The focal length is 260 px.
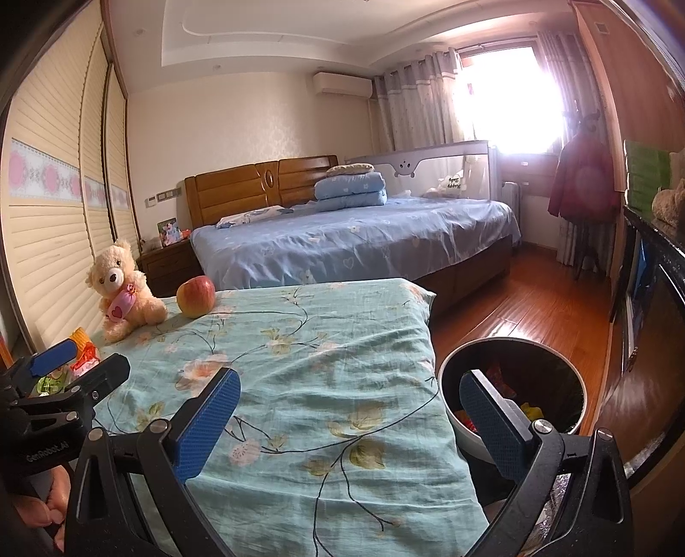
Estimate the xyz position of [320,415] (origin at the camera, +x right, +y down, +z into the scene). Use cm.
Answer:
(-2.8, 12.0, 24.1)

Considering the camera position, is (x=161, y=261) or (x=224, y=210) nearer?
(x=161, y=261)

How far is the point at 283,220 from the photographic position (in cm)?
172.7

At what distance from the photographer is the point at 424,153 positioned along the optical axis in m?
1.96

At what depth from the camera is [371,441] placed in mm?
199

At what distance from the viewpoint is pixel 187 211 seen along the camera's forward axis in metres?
2.15

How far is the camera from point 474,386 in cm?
9.2

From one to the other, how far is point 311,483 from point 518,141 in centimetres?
283.3

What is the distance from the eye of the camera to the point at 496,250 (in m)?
1.42

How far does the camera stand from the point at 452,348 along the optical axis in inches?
41.23

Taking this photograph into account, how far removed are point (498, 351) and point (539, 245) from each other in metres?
2.40

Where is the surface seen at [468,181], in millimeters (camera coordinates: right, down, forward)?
(915, -862, 1732)

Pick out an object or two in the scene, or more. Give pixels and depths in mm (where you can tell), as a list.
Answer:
- black trash bin (514, 386): 327 mm
- wrapper (86, 358)
- dark cabinet (651, 309)

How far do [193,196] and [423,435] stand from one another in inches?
104.92

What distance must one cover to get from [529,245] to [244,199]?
9.435ft

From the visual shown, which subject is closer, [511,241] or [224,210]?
[511,241]

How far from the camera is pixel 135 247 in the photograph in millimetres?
1776

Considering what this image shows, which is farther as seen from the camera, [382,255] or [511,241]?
[511,241]
